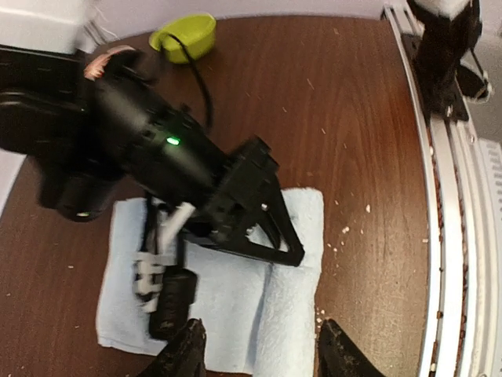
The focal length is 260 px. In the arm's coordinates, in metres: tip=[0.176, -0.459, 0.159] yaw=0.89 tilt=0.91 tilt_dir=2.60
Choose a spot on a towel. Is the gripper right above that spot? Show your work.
Towel: pixel (253, 304)
Spot straight below the gripper: (287, 326)
Error right in the picture ≈ -0.031 m
Error up in the picture ≈ 0.021 m
Picture right, in the arm's axes = (cos(yaw), sin(yaw)) = (cos(0.89), sin(0.89)) = (0.629, 0.777)
Picture up, in the arm's axes = (-sin(yaw), cos(yaw)) = (-0.777, 0.629)
Move = error right × picture right + error up × picture up = -0.031 × (0.629, 0.777) + 0.021 × (-0.777, 0.629) = (-0.036, -0.011) m
Goal = tip + move = (0.176, -0.459) + (-0.036, -0.011) = (0.140, -0.470) m
Length of the move = √((-0.036)² + (-0.011)²) = 0.038 m
Lined up (within 0.02 m)? 0.038 ≥ 0.02, so no
